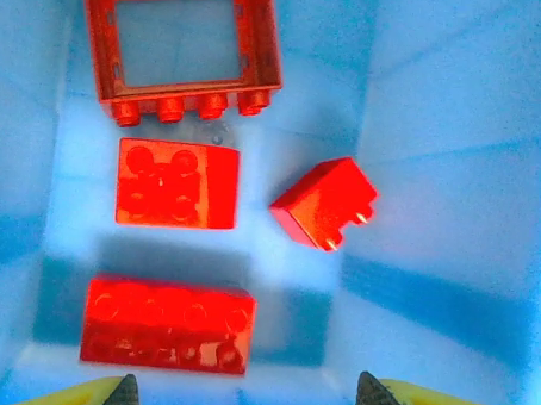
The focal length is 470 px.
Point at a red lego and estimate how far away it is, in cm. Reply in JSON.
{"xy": [151, 324], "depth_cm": 17.1}
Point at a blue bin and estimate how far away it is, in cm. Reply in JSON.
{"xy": [459, 68], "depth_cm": 14.5}
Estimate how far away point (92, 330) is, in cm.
16.7
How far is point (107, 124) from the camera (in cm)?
18.4
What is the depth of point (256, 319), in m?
0.201
